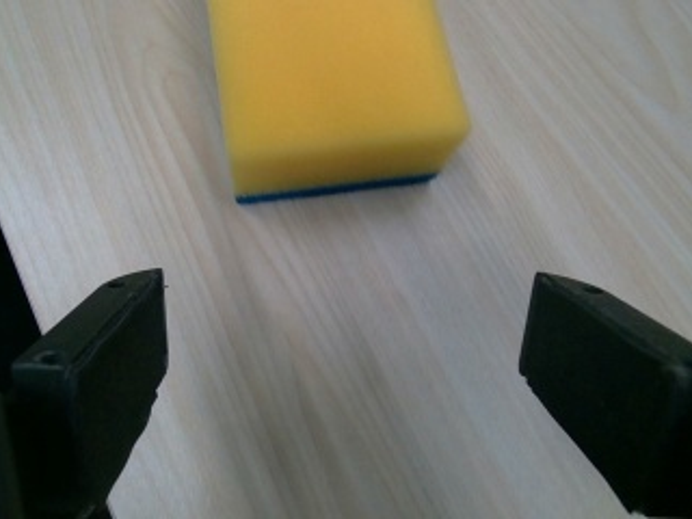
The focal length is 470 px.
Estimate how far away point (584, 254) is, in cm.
16.2
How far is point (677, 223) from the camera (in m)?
0.167
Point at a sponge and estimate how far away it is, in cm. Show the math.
Pixel: (344, 113)
Opposite edges: (222, 102), (454, 75)
Span in pixels = √((454 − 222)² + (102 − 75)²) = 234 px
Actual span ≈ 6.8 cm
Depth = focal length × actual span ÷ span in pixels = 470 × 6.8 ÷ 234 = 13.7 cm
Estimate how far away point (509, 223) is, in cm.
16.3
